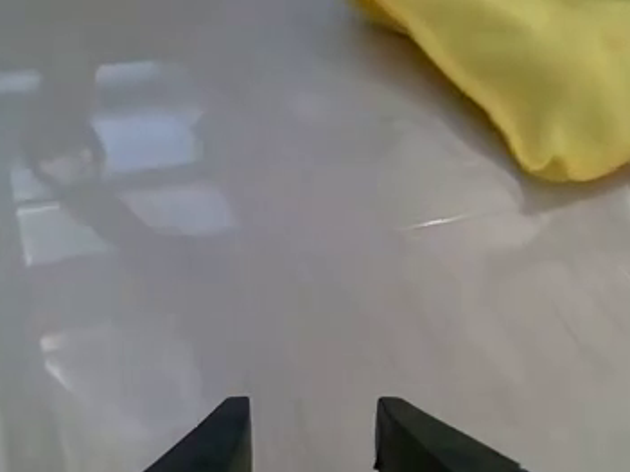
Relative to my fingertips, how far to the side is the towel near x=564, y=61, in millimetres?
right 103
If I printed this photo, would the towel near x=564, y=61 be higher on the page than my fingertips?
yes
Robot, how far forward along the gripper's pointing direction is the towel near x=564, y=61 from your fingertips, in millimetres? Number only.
144
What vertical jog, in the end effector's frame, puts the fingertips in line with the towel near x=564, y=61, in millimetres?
up 71
